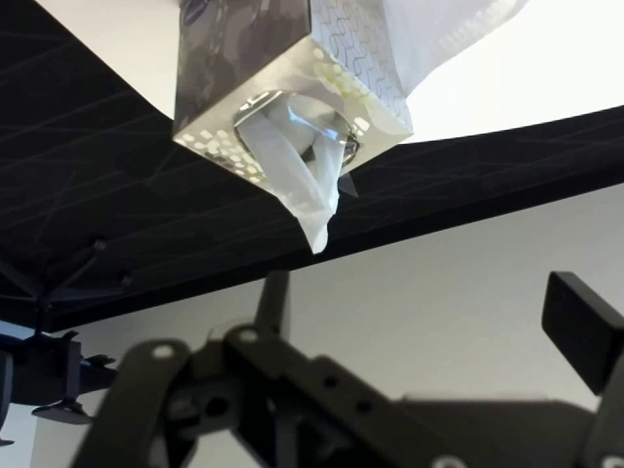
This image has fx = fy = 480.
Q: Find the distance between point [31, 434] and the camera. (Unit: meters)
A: about 2.6 m
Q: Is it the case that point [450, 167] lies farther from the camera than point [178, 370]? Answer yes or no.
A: yes
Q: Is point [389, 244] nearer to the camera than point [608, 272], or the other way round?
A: point [608, 272]
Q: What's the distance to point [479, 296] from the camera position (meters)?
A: about 2.0 m
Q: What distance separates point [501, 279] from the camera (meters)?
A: about 2.0 m
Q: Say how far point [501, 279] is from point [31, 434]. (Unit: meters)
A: about 2.5 m
